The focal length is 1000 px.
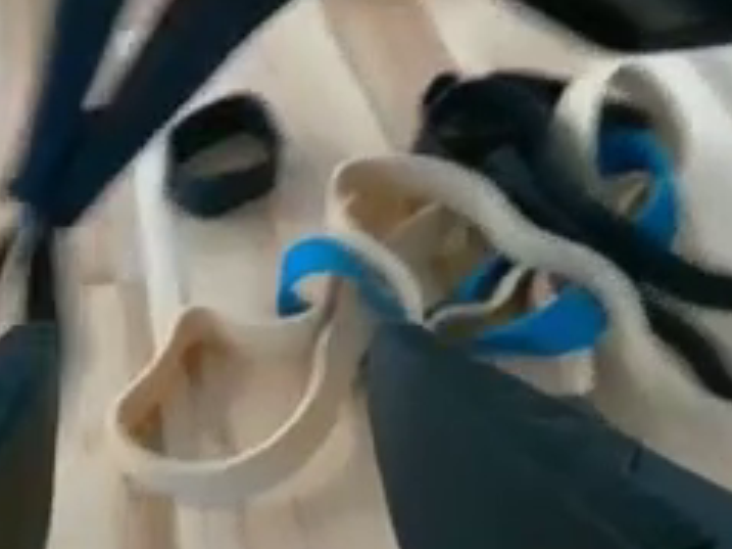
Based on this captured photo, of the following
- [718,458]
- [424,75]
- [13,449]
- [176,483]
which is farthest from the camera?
[424,75]

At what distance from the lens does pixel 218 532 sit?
0.834 ft

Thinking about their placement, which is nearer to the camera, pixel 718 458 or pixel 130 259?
pixel 718 458

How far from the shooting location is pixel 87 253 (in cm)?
31.3

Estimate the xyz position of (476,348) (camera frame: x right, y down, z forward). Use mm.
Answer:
(28, 20, 289)

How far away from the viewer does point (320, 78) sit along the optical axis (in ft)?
1.280

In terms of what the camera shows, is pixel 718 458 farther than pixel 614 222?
No

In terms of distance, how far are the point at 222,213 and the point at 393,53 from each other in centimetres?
11.7

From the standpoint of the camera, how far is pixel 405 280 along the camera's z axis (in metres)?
0.287

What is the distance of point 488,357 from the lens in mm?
290

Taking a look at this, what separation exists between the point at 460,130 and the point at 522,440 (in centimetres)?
25.7

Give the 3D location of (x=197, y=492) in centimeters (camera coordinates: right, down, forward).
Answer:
(-4.3, 5.6, 25.5)

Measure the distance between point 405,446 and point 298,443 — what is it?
16.7cm

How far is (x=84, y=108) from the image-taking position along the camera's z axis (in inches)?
5.66

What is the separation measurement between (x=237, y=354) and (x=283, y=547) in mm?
59

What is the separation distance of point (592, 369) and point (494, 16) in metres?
0.192

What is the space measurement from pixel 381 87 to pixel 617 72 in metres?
0.086

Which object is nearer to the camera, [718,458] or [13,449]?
[13,449]

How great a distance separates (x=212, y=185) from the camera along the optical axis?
32.2 cm

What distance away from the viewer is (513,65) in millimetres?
408

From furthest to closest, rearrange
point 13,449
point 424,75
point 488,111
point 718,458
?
point 424,75
point 488,111
point 718,458
point 13,449

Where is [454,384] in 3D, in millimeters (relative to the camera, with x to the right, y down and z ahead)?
(7, 10, 93)

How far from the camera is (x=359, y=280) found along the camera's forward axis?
0.288 m
